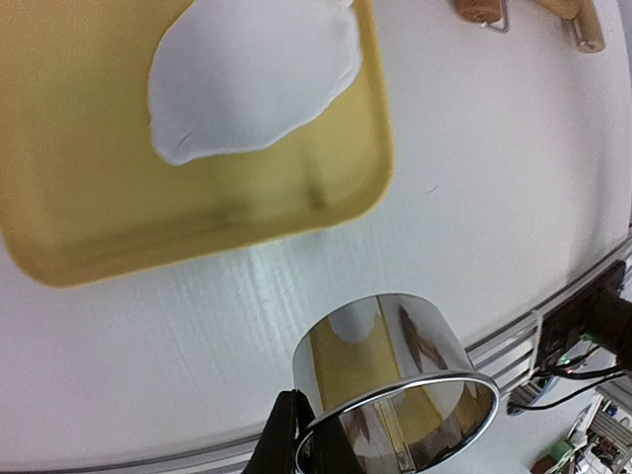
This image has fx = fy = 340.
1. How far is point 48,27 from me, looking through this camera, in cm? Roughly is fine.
That's 12 centimeters.
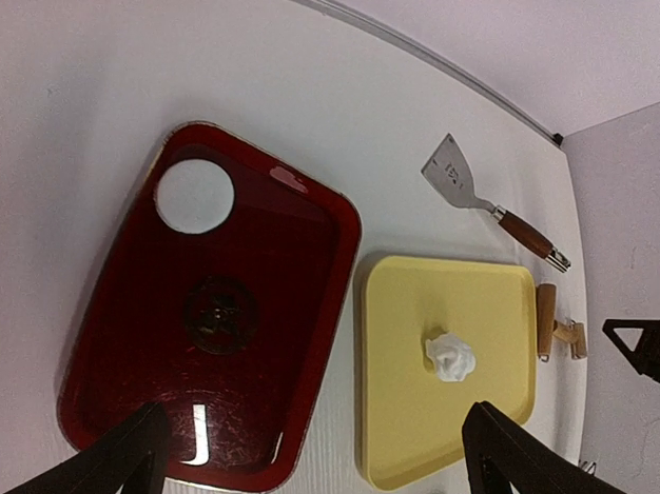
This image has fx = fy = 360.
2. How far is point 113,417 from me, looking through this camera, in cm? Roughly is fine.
That's 19 centimeters.
